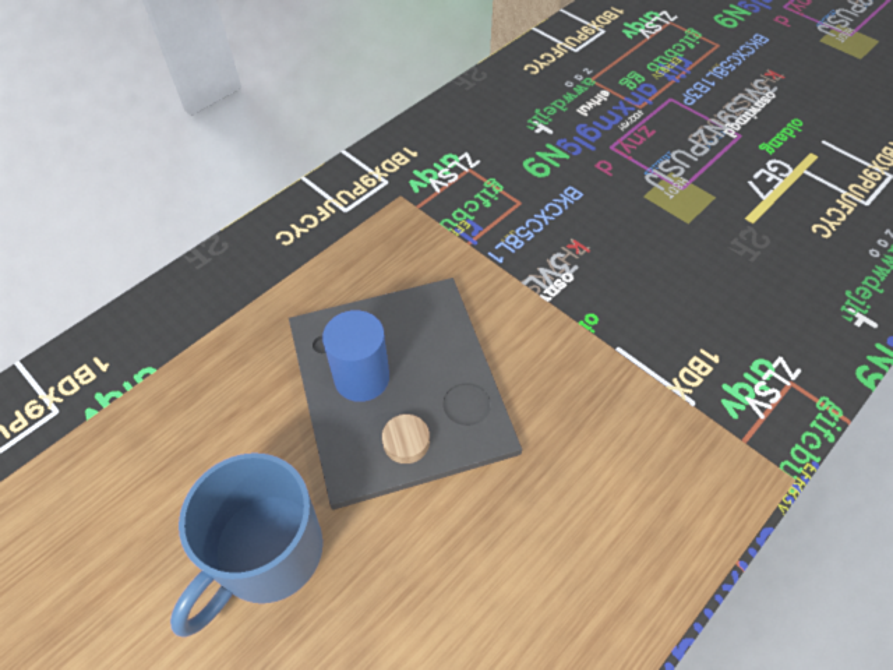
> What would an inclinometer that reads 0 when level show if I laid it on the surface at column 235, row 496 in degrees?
About 88°
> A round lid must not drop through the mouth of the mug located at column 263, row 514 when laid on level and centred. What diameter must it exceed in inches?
About 3 in
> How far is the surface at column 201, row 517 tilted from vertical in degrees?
About 2°
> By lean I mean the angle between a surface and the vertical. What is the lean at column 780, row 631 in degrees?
About 90°
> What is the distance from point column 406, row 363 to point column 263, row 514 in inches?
About 6 in
